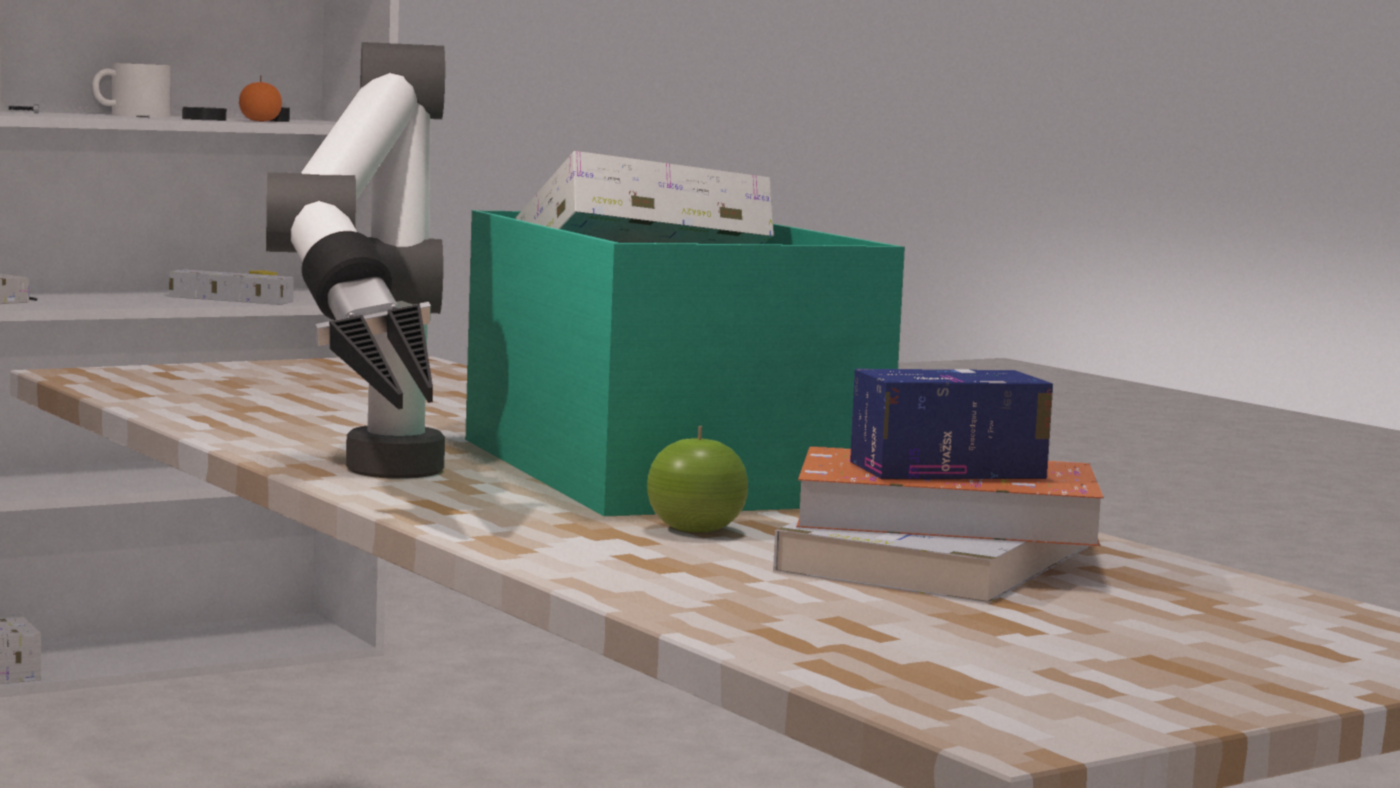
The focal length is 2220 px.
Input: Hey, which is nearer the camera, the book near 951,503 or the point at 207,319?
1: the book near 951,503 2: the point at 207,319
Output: 1
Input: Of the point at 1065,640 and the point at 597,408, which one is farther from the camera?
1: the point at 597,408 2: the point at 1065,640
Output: 1
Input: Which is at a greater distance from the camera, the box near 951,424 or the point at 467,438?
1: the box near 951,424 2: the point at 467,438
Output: 2
